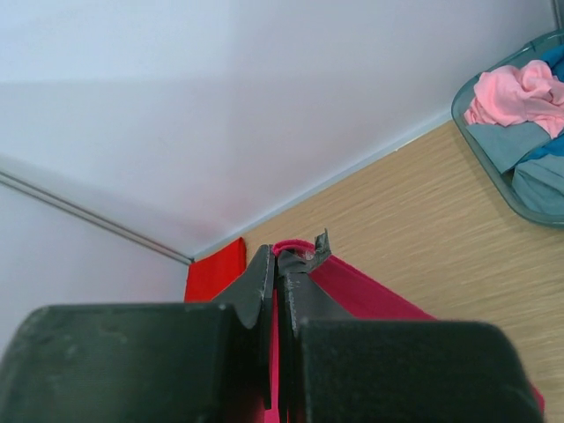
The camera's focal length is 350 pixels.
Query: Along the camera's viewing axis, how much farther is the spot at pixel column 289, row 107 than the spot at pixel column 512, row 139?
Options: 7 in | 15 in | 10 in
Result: 7 in
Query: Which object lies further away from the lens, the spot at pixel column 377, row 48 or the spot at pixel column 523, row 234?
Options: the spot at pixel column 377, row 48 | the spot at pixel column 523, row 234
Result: the spot at pixel column 377, row 48
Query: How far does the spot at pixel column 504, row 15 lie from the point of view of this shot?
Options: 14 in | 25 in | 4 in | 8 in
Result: 25 in
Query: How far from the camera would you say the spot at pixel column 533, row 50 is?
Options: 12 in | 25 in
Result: 25 in
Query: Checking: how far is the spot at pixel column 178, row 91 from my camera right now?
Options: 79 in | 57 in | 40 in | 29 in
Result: 29 in
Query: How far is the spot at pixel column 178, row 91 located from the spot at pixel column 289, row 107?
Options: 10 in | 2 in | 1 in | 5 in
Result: 10 in
